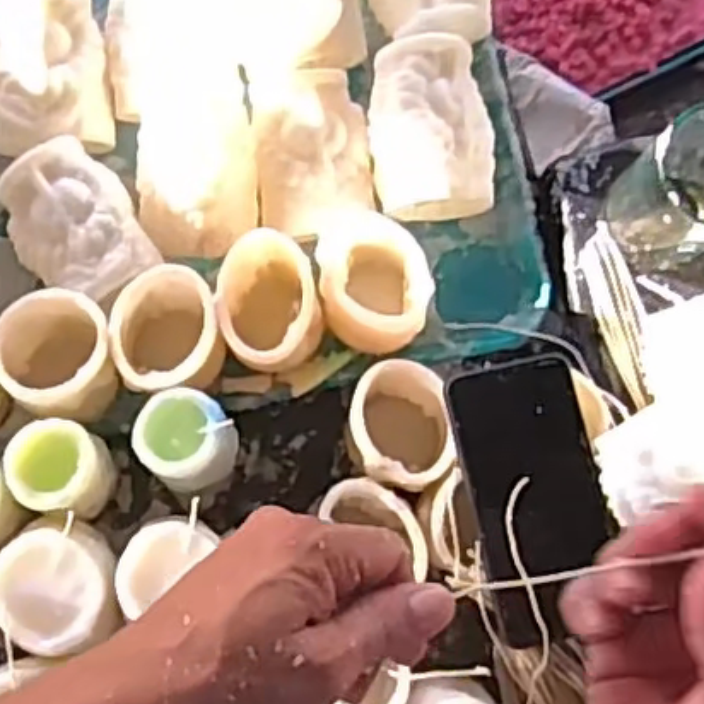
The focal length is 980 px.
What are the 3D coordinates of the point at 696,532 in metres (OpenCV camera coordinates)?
(0.123, 0.066, 0.361)

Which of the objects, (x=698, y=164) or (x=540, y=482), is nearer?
(x=540, y=482)

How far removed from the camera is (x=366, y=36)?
681mm

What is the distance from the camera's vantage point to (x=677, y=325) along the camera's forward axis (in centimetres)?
60.5

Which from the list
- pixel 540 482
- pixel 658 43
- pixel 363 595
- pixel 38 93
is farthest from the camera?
pixel 658 43

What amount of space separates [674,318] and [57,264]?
0.38 m

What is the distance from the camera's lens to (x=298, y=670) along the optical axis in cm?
32.2

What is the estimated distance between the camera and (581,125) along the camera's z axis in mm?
1145

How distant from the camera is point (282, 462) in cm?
64.8

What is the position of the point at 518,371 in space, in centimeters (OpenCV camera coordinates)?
(9.3, 1.3, 57.0)

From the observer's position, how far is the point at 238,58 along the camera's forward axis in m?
0.64

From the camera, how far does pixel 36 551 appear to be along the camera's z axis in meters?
0.52

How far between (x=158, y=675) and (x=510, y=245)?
434mm

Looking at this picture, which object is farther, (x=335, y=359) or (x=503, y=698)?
(x=335, y=359)

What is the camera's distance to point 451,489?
1.844ft

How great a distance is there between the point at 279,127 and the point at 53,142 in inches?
5.60

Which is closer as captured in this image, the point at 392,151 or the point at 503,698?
the point at 503,698

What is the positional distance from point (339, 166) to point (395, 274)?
0.08 meters

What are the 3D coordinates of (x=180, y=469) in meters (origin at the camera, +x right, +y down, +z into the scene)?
(-0.096, 0.066, 0.540)

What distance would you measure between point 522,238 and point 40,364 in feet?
1.06

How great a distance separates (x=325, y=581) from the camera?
342 mm

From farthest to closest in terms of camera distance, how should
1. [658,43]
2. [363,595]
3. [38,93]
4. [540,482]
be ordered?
1. [658,43]
2. [38,93]
3. [540,482]
4. [363,595]

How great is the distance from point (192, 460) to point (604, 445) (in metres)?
0.23
